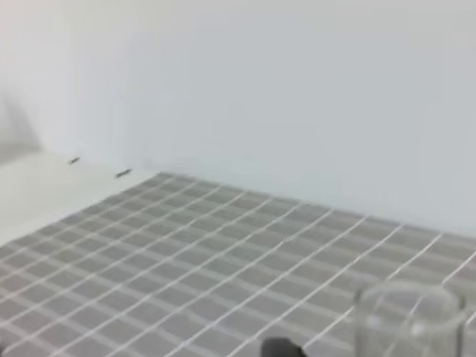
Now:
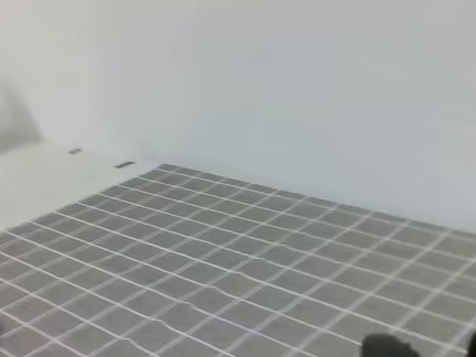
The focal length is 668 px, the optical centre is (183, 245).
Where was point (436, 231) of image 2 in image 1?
[430, 234]
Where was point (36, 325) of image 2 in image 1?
[39, 337]
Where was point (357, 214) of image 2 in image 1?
[352, 218]
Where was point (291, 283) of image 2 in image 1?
[289, 289]
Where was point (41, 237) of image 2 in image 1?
[43, 248]
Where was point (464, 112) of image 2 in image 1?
[454, 117]
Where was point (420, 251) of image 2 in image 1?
[413, 255]
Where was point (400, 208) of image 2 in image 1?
[394, 212]
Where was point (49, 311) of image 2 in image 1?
[51, 323]
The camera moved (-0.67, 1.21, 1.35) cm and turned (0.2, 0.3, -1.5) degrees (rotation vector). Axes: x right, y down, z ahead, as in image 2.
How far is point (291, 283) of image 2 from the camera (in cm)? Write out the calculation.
In image 1: (289, 289)
Lens distortion: small
Corrected for the turn = (289, 289) rotated by (-0.2, -0.3, 1.5) degrees = (284, 294)
Disparity in y = 294 - 283 = 11 px
Pixels from centre = 294 - 245 = 49 px
Depth = (focal length * move down - pixels from centre * move ahead) / disparity = (668 * 1.21 - 49 * 1.35) / 11 = (808.28 - 66.15) / 11 = 742.13 / 11 = 67.5 cm
